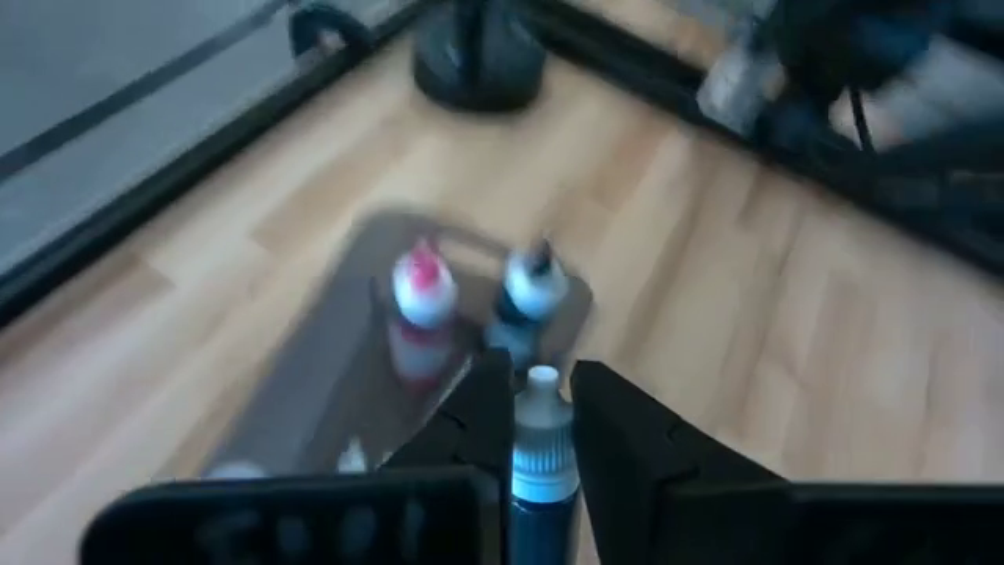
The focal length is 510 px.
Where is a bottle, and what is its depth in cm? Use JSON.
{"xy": [535, 284], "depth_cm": 27.4}
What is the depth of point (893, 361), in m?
0.426
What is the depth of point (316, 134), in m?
0.431
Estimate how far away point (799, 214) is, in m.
0.501
